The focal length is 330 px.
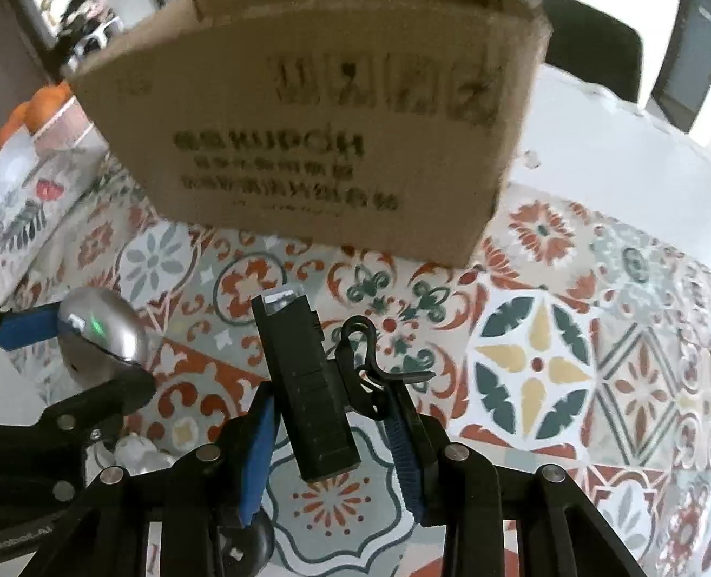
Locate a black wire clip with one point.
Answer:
(363, 358)

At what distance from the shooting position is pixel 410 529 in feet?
0.445

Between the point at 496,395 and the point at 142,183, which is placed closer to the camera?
the point at 496,395

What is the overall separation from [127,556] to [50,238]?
396mm

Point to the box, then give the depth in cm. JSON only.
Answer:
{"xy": [315, 147], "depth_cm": 13.7}

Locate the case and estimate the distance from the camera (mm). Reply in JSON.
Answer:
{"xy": [108, 332], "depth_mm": 107}

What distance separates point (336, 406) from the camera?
0.341ft

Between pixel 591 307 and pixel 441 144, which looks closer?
pixel 441 144

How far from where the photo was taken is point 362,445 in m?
0.159

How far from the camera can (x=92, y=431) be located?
0.080 metres

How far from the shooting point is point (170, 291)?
0.211m

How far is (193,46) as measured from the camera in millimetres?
94

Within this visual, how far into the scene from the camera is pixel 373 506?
143 millimetres

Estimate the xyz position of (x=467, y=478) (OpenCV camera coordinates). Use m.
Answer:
(0.026, 0.042, 0.064)

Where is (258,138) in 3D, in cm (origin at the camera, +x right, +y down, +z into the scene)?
(-4.3, -7.0, 13.8)

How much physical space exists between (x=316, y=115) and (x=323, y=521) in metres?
0.190

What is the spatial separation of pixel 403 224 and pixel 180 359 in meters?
0.157

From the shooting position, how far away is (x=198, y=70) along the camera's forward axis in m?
0.105

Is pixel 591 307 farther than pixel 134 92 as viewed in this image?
Yes

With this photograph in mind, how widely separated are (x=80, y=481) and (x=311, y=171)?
15.9 cm
